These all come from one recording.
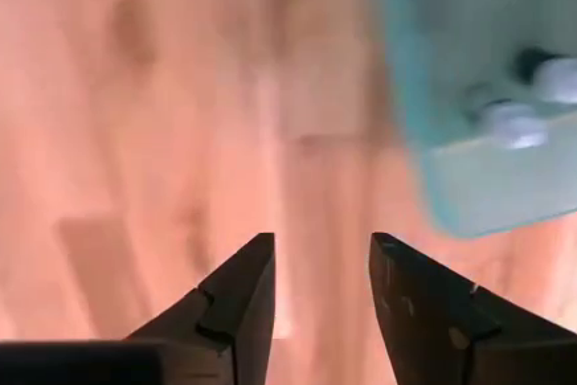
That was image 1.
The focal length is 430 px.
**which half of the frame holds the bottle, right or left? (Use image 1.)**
right

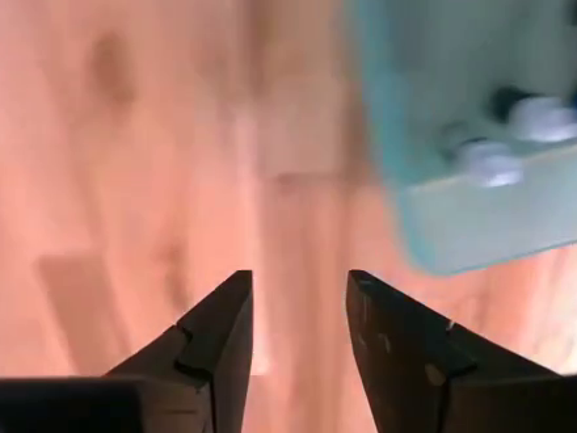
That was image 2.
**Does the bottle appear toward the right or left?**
right

